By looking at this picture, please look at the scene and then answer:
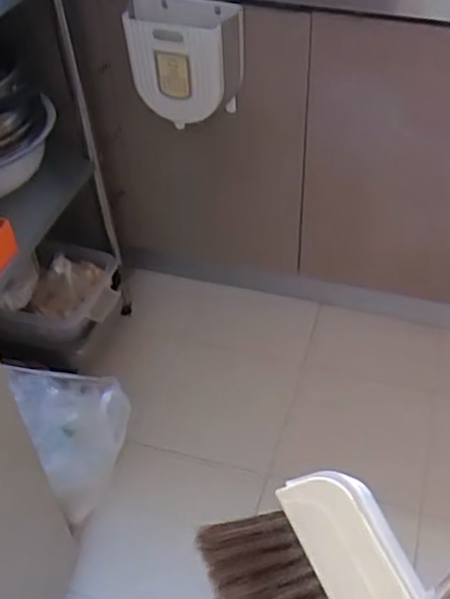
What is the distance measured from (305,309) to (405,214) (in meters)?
1.01

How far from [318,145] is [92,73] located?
101.4cm

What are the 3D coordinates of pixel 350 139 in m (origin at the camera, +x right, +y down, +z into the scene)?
(0.424, -0.540, 2.145)

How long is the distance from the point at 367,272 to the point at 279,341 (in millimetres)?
1033

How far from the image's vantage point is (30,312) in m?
1.29

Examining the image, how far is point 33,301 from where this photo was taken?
132.1cm

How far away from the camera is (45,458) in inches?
40.84

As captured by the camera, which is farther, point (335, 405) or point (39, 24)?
point (335, 405)

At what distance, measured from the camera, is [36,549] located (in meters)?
1.09

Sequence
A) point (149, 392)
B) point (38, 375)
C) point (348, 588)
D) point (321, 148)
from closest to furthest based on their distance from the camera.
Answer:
point (348, 588), point (38, 375), point (149, 392), point (321, 148)

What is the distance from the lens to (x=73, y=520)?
114.5cm

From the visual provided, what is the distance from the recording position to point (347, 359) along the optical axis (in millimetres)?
1553

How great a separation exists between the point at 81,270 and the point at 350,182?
4.073ft

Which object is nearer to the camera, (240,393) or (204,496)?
(204,496)

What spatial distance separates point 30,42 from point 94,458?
27.09 inches

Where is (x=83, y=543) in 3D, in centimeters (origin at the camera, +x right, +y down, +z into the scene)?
(-23.6, 41.1, 115.0)

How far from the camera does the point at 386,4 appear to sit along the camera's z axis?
98.7 centimetres

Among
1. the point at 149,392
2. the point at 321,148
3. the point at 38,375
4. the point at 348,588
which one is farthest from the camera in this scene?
the point at 321,148

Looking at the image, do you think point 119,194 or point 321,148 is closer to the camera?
point 119,194

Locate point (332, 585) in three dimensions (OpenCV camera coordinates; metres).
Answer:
(0.071, 0.187, 0.431)

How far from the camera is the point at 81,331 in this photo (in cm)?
129.9

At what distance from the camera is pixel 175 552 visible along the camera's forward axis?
1.15m

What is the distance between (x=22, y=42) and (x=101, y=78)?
211 millimetres
